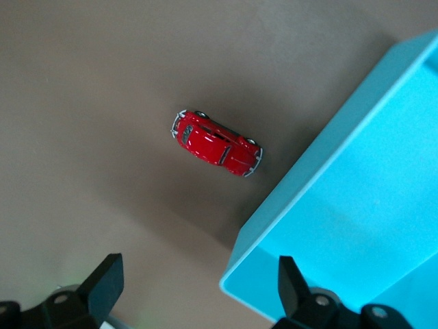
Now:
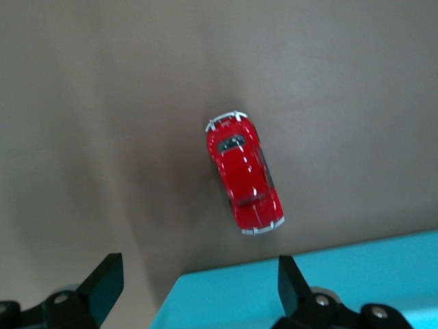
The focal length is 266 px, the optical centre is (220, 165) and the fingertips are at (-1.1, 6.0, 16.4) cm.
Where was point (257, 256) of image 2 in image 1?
[272, 182]
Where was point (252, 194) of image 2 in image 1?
[223, 152]
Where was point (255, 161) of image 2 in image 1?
[207, 132]
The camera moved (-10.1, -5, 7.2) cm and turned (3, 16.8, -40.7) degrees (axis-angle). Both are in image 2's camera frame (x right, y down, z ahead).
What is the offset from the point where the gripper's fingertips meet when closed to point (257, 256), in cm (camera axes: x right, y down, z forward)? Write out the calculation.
In image 1: (272, 182)
Lens distortion: small
Without the rotation = (272, 182) rotated by (-3, -16.8, 40.7) degrees = (171, 198)
Disparity in x = 171 - 257 = -86 px
Pixels from centre = 171 - 220 = -49 px
Depth = (focal length * move right - pixels from centre * move ahead) / disparity = (266 * (-10.1) - (-49) * 7.2) / (-86) = (-2686.6 - (-352.8)) / (-86) = -2333.8 / (-86) = 27.1 cm
Right of the camera = (x - centre x) * depth / focal length = (257 - 220) * 27.1 / 266 = 3.8 cm
Down from the camera = (y - centre y) * depth / focal length = (256 - 165) * 27.1 / 266 = 9.3 cm
From the fingertips = (right, down, depth) - fingertips = (3.8, 9.3, 27.1) - (-1.1, 6.0, 16.4) = (4.9, 3.3, 10.7) cm
Would closing now pinch that exact spot? no
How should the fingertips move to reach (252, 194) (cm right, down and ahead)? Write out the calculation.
In image 1: (223, 152)
Lens distortion: small
Without the rotation = (223, 152) rotated by (-3, -16.8, 40.7) degrees = (153, 143)
Disparity in x = 153 - 252 = -99 px
Pixels from centre = 153 - 220 = -67 px
Depth = (focal length * move right - pixels from centre * move ahead) / disparity = (266 * (-10.1) - (-67) * 7.2) / (-99) = (-2686.6 - (-482.4)) / (-99) = -2204.2 / (-99) = 22.3 cm
Right of the camera = (x - centre x) * depth / focal length = (252 - 220) * 22.3 / 266 = 2.7 cm
Down from the camera = (y - centre y) * depth / focal length = (194 - 165) * 22.3 / 266 = 2.4 cm
From the fingertips = (right, down, depth) - fingertips = (2.7, 2.4, 22.3) - (-1.1, 6.0, 16.4) = (3.8, -3.6, 5.9) cm
Would closing now pinch that exact spot? no
